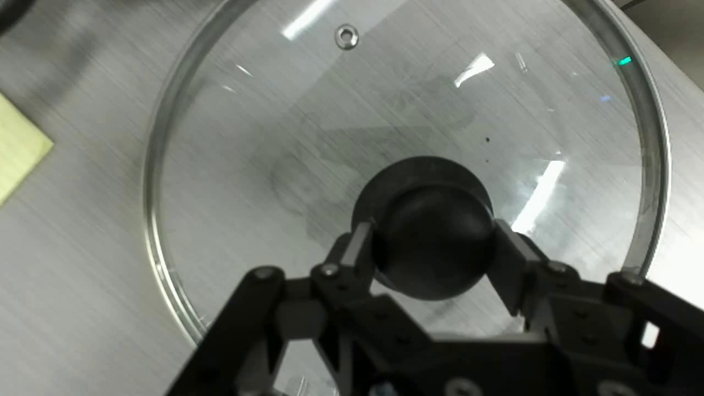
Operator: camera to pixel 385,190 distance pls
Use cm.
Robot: 17.0 cm
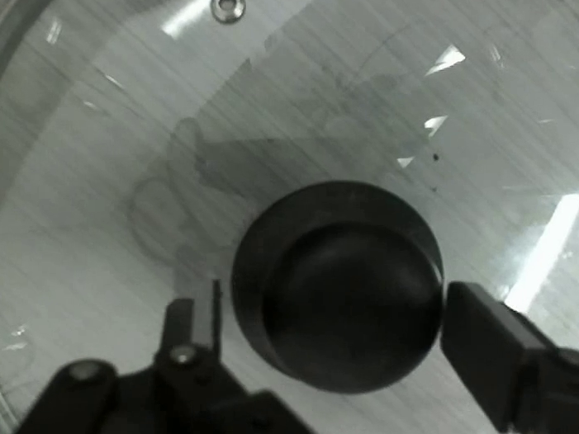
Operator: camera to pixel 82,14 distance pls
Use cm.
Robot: 20.0 cm
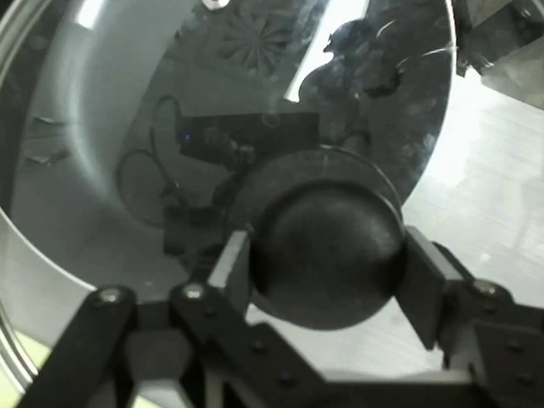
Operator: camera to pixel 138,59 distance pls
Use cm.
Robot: 19.9 cm
